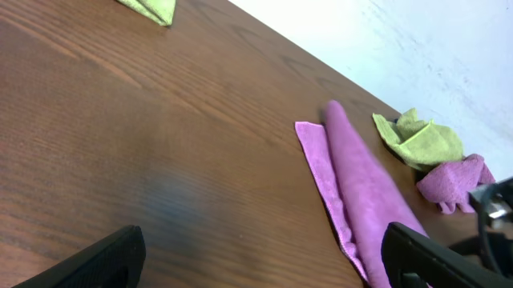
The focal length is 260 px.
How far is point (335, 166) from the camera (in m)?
0.39
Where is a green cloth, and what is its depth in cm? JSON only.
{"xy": [425, 142], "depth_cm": 54.1}
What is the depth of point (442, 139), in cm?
54.2
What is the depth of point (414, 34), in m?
0.63
